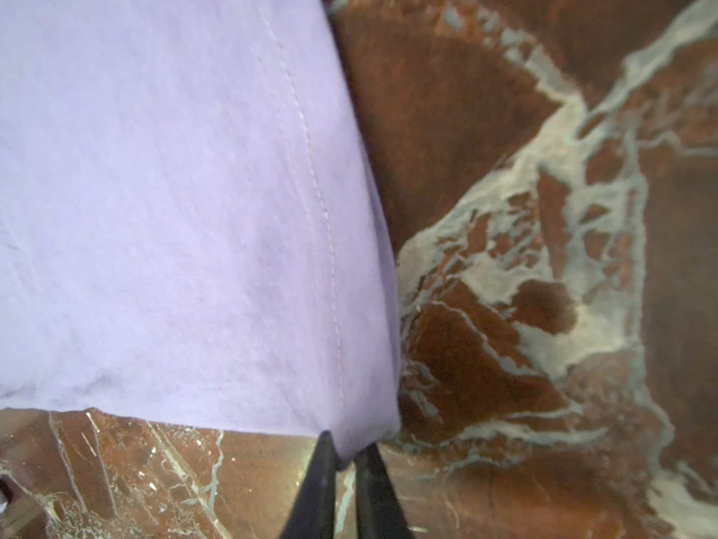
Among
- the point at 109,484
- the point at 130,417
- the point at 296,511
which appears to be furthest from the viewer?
the point at 109,484

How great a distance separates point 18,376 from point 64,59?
7.15 inches

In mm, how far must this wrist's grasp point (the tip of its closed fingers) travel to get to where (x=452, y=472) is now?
36

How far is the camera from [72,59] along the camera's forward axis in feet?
0.298

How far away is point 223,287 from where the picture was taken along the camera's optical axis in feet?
0.321

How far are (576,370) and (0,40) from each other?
0.201 meters

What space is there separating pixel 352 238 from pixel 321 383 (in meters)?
0.047

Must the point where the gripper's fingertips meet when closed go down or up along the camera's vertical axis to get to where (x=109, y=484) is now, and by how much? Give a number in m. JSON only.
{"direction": "down", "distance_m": 0.070}

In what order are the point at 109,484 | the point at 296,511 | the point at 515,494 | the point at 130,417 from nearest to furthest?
the point at 296,511 → the point at 515,494 → the point at 130,417 → the point at 109,484

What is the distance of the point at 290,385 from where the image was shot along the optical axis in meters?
0.104

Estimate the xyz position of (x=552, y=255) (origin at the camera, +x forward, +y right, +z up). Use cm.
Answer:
(7.2, 4.4, 0.3)

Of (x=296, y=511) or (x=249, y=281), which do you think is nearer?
(x=296, y=511)

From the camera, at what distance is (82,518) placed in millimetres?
201

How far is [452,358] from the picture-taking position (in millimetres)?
85

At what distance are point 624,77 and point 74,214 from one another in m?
0.168

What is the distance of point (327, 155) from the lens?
0.078 metres

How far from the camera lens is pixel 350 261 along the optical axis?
8.4cm

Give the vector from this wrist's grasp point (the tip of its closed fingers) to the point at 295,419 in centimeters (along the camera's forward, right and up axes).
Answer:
(1.3, -1.7, 0.1)

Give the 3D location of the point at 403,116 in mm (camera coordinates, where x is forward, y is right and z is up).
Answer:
(73, 10, 34)

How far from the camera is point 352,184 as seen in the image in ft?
0.258

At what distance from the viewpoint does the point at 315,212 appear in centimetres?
8.3

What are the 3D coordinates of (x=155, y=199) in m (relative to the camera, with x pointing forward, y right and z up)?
(0.095, -0.067, 0.021)

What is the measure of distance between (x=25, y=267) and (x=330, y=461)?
0.540 ft

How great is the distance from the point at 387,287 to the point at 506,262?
3.0cm

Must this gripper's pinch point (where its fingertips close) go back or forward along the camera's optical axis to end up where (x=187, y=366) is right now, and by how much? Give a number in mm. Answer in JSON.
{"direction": "forward", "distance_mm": 22}

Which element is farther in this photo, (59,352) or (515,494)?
(59,352)

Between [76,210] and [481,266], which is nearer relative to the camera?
[481,266]
